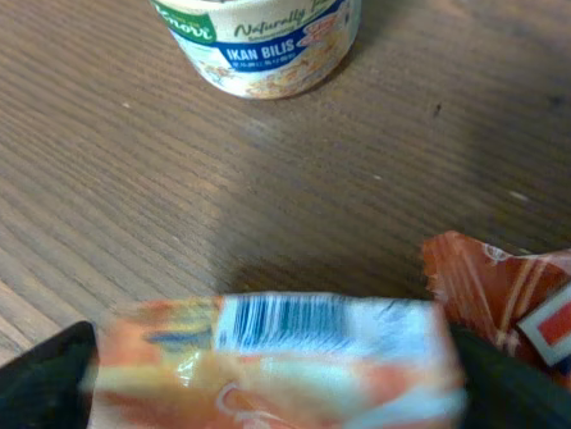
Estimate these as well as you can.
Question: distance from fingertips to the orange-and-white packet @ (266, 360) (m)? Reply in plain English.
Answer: The straight-line distance between the gripper tips and the orange-and-white packet @ (266, 360) is 0.026 m.

